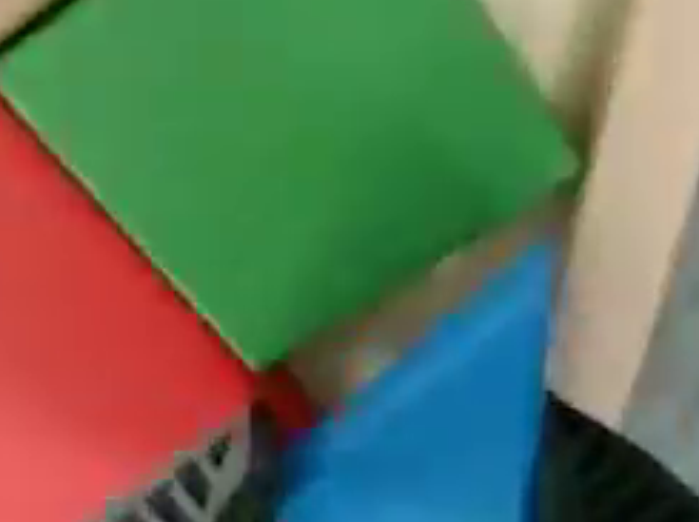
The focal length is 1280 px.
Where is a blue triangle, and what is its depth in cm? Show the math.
Position in the image: (432, 492)
Edges: (287, 474), (532, 489)
Apparent size = sqrt((532 - 287)^2 + (489 - 474)^2) = 245 px
Real size: about 2.2 cm
Depth = focal length * real size / apparent size = 1280 * 2.2 / 245 = 11.5 cm
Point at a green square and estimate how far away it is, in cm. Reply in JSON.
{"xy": [283, 98], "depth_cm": 10.6}
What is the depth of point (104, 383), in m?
0.117
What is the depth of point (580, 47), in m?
0.114
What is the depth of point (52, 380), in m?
0.117
